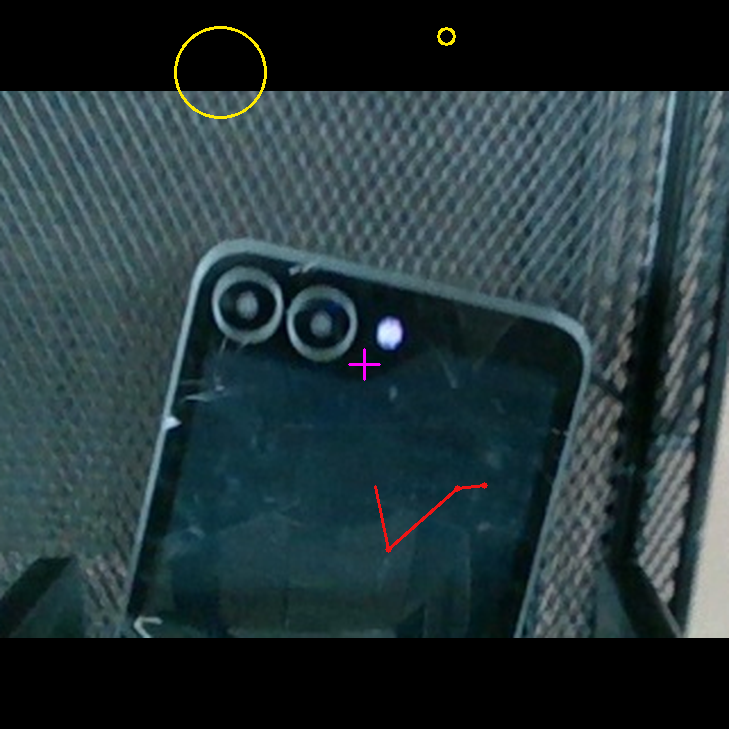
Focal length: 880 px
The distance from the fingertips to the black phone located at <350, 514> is seventeen millimetres.
